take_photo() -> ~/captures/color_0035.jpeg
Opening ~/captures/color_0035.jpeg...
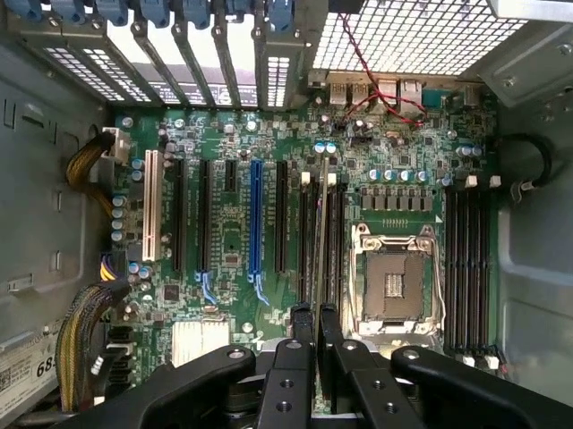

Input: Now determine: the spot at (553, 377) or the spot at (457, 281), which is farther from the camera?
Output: The spot at (457, 281).
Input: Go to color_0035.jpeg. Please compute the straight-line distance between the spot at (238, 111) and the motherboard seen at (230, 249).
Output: ~11.4 centimeters.
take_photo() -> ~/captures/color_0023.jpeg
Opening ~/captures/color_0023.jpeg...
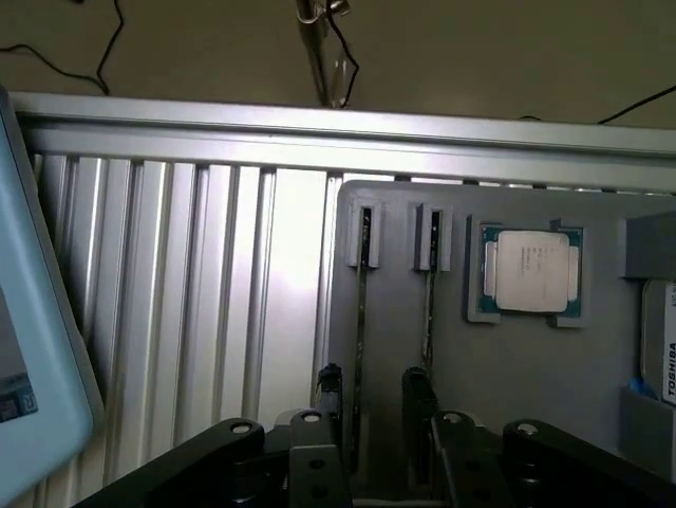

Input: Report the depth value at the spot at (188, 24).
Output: ~112.0 centimeters.
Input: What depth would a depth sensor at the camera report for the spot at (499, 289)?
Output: ~21.7 centimeters.
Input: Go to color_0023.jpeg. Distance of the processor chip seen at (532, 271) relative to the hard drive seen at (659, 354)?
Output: ~7.3 centimeters.
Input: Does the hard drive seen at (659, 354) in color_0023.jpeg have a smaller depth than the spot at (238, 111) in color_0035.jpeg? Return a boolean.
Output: True
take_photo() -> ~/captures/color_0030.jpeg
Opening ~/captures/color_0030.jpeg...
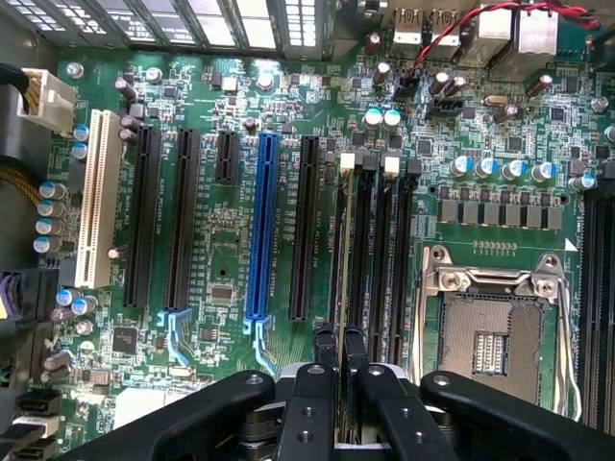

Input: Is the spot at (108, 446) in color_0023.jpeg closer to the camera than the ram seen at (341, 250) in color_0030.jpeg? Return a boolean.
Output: False
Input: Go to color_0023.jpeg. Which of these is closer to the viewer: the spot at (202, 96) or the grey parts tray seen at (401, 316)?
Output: The grey parts tray seen at (401, 316).
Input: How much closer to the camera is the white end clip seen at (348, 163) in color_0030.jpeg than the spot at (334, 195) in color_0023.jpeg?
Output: 7.0 centimeters.
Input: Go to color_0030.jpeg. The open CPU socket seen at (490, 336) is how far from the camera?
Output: ~18.4 centimeters.
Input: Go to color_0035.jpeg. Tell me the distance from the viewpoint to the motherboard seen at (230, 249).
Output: ~28.7 centimeters.
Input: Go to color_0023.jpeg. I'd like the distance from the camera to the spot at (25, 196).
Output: ~21.0 centimeters.
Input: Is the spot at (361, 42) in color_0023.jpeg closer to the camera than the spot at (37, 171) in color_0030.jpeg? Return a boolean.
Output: False
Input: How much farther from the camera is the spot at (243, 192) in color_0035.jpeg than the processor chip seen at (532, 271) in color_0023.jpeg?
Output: 7.1 centimeters.
